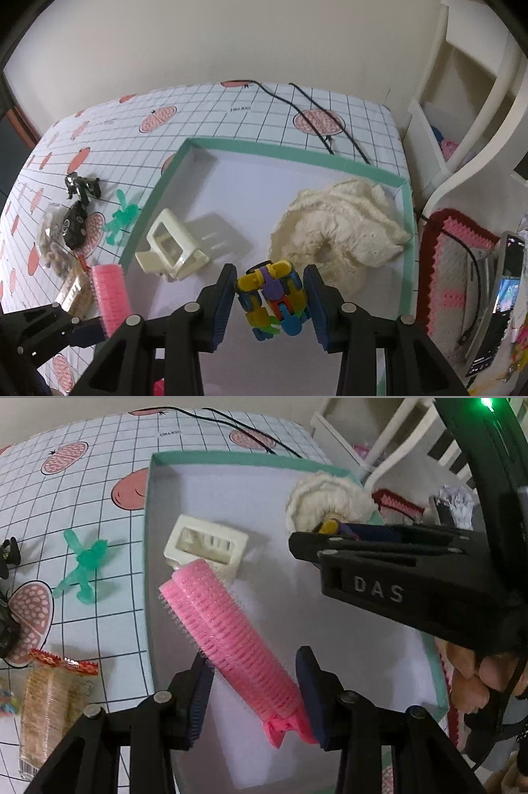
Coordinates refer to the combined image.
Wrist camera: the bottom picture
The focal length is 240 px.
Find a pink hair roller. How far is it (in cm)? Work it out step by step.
Location: (231, 635)
Opposite edges: (221, 674), (264, 642)
Apparent size = sqrt((264 - 221)^2 + (674 - 642)^2) = 54 px
True size ≈ 2.4 cm
Depth = focal length * true size / apparent size = 240 * 2.4 / 54 = 10.7 cm
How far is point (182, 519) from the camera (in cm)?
15.4
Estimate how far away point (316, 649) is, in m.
0.173
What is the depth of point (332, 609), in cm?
19.2
